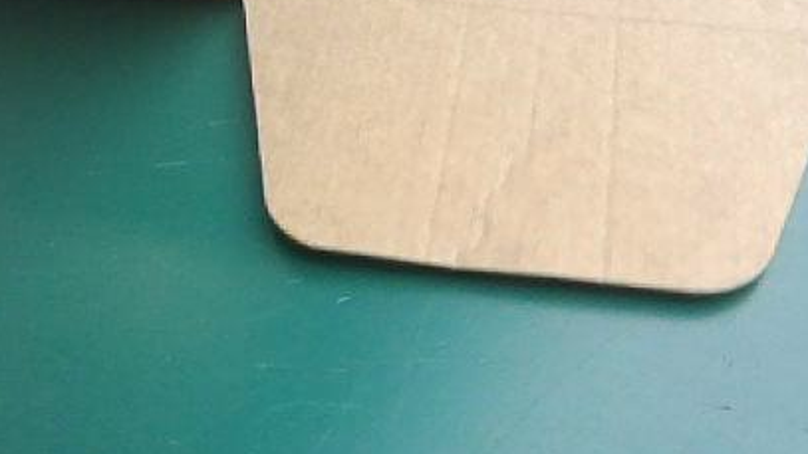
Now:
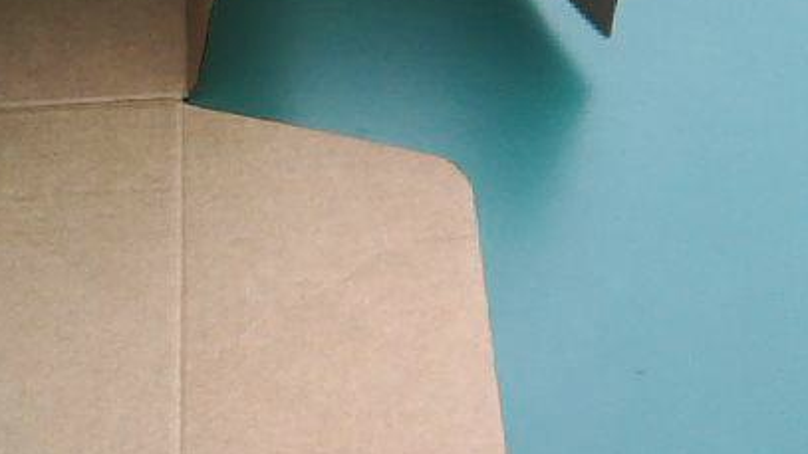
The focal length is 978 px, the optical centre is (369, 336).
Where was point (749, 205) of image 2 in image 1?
out of view
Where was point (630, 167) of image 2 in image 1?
out of view
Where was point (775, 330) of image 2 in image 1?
out of view
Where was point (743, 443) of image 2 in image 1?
out of view
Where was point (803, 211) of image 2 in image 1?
out of view
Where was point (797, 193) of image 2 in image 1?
out of view
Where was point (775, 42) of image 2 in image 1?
out of view
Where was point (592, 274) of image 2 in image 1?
out of view
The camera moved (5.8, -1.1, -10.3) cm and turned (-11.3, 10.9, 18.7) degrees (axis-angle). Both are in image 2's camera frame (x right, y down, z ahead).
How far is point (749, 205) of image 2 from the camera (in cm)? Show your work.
In image 1: out of view, so can't triangulate
Estimated depth: about 31.7 cm
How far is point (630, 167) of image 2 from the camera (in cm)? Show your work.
In image 1: out of view, so can't triangulate
Estimated depth: about 32.4 cm
